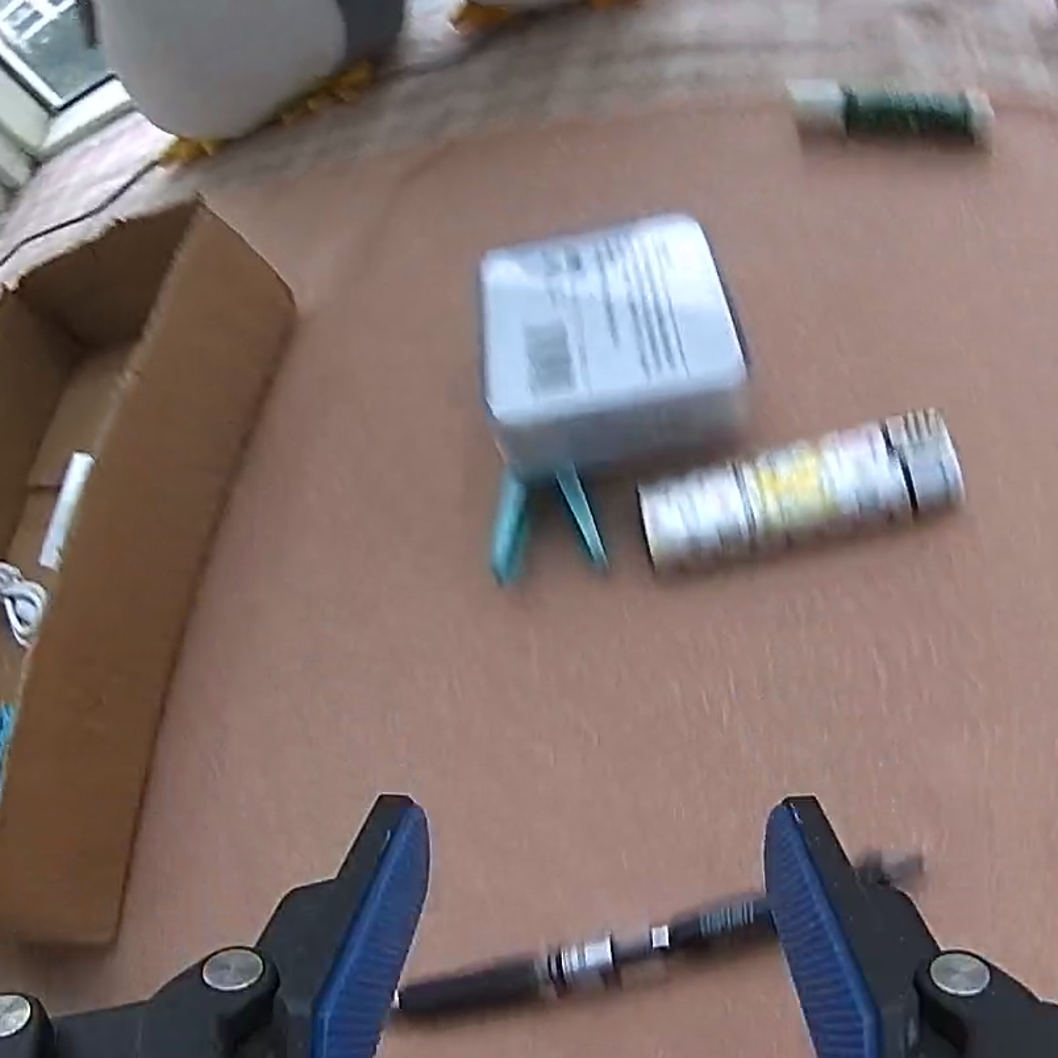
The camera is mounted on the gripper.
**Question:** If the left half of the photo were blacked out, could you still see the green-and-white tube @ [891, 115]?
**Answer:** Yes.

**Question:** If I pad the canvas so the green-and-white tube @ [891, 115] ends up centred, which side needs the extra padding, right or left?
**Answer:** Right.

**Question:** Does moving the black pen @ [590, 963] a short way to the left in the image take it farther from the silver-and-yellow cylindrical tube @ [799, 490]?
**Answer:** Yes.

**Question:** Would lifting the silver-and-yellow cylindrical tube @ [799, 490] straight up in the picture leave it on the right side of the image?
**Answer:** Yes.

